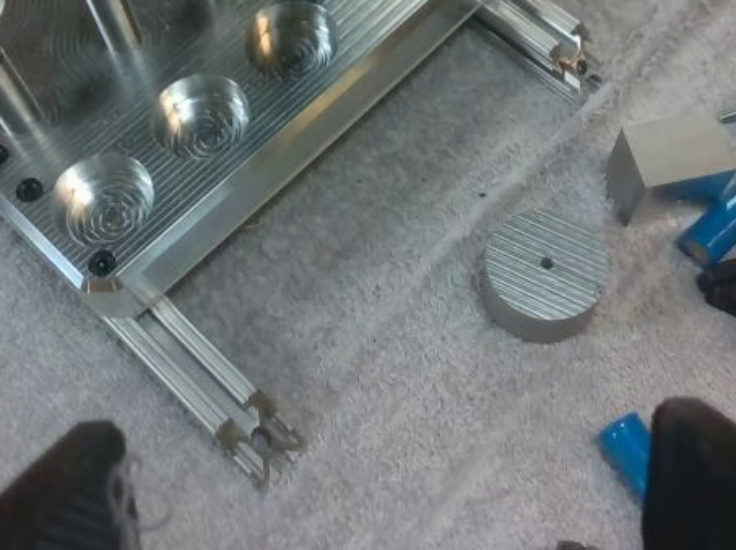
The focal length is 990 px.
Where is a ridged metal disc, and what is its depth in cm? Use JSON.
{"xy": [545, 265], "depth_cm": 40.1}
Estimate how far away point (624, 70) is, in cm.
47.3
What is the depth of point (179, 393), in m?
0.390
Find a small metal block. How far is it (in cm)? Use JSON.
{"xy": [678, 159], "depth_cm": 40.9}
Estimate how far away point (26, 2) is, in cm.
43.6
